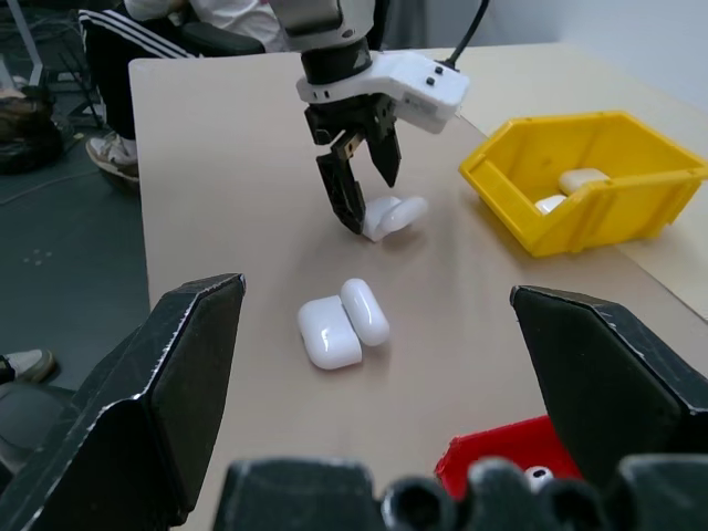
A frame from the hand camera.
Q1. whether the seated person at (167, 45) is farther from the viewer than the surface at (520, 455)
(Y/N)
A1. Y

Q2. Does the surface at (508, 252) fall at a range of less than 59 cm from the camera? (Y/N)
A2. Y

Q3. need distance the seated person at (167, 45) to the surface at (508, 252)
[centimeters] Digits only.
A3. 101.6

Q4. the surface at (431, 288) further from lens than the surface at (209, 27)
(Y/N)
A4. N

Q5. what depth is the surface at (106, 367) at
[centimeters] Digits only.
A5. 6.1

Q6. For this image, determine the depth of the surface at (149, 240). [centimeters] Digits only.
A6. 34.0

Q7. How far off is the surface at (328, 224) from whoever took this picture, in centimeters? Digits only.
A7. 36.8

Q8. Now find how far the surface at (431, 288) is from the surface at (520, 455). [centimeters] Digits only.
A8. 13.0

